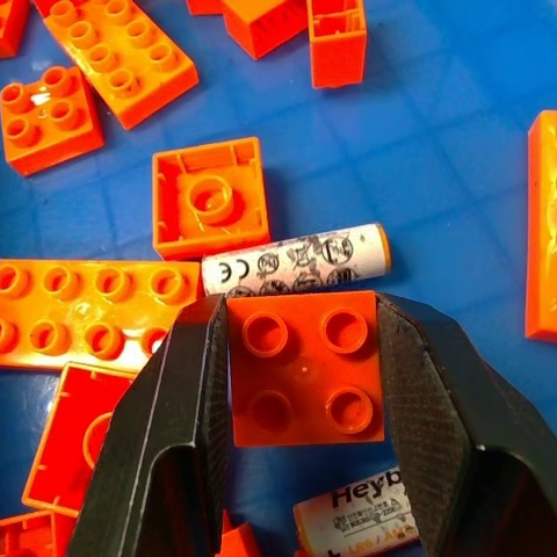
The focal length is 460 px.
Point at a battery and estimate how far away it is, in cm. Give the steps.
Position in the image: (296, 266)
Edges: (203, 284), (387, 247)
Apparent span = √((387 - 203)² + (284 - 247)²) = 188 px
Real span ≈ 4.9 cm
Depth = focal length · real span / apparent span = 460 · 4.9 / 188 = 12.0 cm
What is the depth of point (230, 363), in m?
0.103
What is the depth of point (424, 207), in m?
0.133
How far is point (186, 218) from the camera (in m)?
0.135
